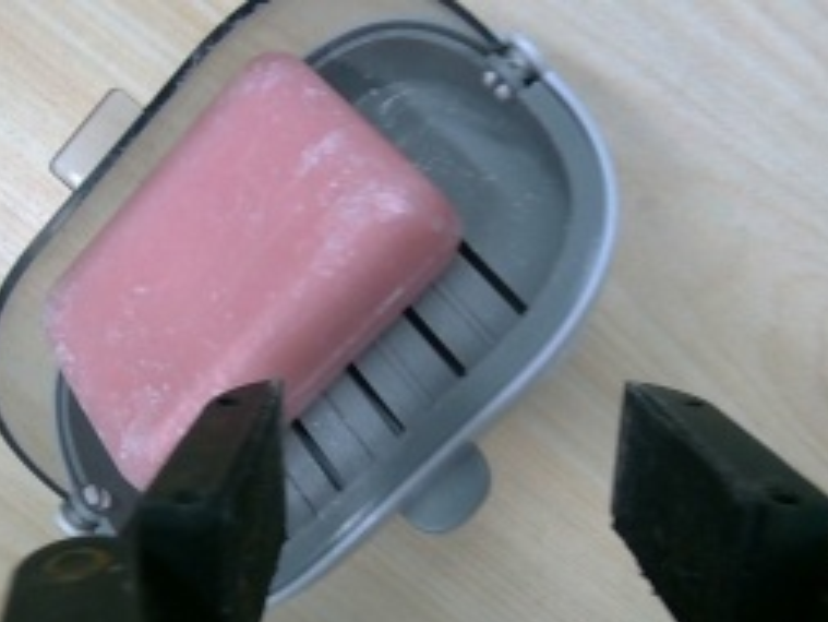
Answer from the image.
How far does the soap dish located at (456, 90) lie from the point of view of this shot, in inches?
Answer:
Around 6.5 inches.
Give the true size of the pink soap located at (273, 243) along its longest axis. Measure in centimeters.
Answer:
It measures roughly 8.9 centimeters.
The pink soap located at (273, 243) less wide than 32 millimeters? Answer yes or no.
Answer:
No
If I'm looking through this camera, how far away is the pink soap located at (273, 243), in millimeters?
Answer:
It's roughly 149 millimeters from the lens.
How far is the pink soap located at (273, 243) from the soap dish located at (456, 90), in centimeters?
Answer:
Just about 5.9 centimeters.
